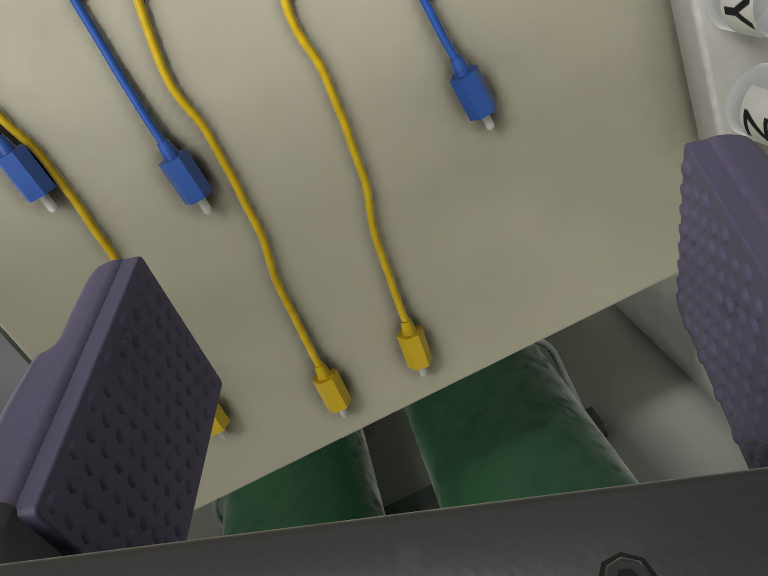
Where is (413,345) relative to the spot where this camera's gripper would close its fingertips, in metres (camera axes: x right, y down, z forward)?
(0.010, 0.033, 0.251)

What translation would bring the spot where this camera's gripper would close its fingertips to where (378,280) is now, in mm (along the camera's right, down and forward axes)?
(-9, -3, 244)

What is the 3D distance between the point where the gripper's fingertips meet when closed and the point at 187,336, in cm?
4.8

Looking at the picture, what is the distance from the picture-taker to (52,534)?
0.304 feet

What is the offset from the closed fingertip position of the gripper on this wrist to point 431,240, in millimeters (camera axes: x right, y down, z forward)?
(19, -24, 239)

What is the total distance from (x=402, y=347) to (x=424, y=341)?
0.01 metres

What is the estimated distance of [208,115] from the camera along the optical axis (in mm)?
319

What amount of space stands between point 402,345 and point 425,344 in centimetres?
1.3

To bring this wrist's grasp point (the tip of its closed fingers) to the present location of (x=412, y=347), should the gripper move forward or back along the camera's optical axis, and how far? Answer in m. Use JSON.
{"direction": "forward", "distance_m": 0.252}

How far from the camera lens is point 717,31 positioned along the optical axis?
325 millimetres

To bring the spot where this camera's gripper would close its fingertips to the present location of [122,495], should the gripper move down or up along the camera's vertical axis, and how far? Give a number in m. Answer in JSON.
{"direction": "down", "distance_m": 0.033}

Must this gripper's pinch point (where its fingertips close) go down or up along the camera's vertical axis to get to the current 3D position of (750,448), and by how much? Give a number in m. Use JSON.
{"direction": "down", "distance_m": 0.026}

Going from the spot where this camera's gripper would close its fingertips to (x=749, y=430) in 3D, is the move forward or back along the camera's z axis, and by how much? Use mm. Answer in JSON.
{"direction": "back", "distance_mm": 29}

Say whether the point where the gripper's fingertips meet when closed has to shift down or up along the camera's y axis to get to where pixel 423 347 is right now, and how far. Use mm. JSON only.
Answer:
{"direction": "down", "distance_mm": 35}

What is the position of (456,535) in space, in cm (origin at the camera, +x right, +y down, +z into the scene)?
(0.7, 2.3, 6.4)

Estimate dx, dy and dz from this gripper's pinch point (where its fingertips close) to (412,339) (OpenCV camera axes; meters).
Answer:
(0.009, 0.030, 0.249)

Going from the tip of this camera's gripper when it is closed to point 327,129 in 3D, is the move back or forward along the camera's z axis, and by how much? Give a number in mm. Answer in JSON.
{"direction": "forward", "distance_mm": 202}

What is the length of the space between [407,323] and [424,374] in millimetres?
37

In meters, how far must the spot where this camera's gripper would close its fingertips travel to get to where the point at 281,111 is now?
0.22

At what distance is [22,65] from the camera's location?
0.30m
